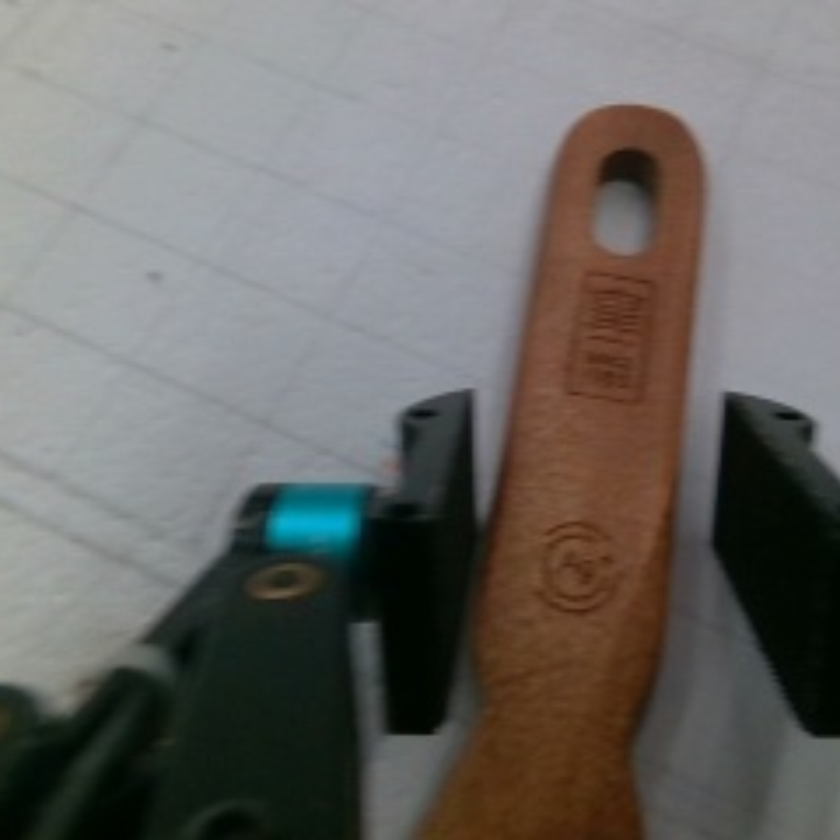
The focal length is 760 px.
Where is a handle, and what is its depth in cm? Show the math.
Position in the image: (582, 502)
Edges: (505, 468), (672, 488)
Size in pixels = √((672 - 505)² + (488 - 468)²) = 168 px
Physical size ≈ 2.1 cm
Distance from the camera = focal length · physical size / size in pixels = 760 · 2.1 / 168 = 9.5 cm
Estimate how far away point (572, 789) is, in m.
0.092
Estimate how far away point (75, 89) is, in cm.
13.4
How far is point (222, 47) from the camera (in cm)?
13.9
